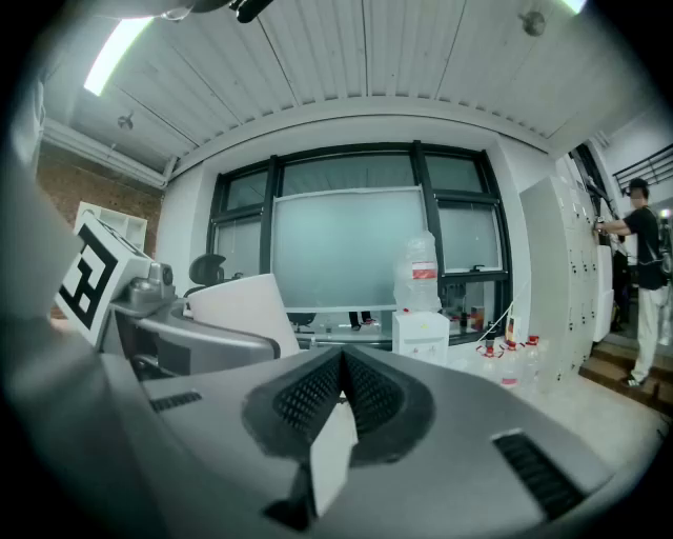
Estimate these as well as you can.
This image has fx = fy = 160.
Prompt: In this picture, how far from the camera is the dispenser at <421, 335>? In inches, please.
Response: The dispenser at <421, 335> sits about 30.6 in away.

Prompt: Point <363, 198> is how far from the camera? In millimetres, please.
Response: Approximately 1497 mm.

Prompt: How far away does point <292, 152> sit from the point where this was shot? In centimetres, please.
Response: Roughly 158.5 cm from the viewpoint.

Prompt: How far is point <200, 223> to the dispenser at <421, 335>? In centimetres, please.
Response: About 247.9 cm.

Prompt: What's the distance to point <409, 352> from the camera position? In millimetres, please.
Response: The camera is 786 mm from point <409, 352>.

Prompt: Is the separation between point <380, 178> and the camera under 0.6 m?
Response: no

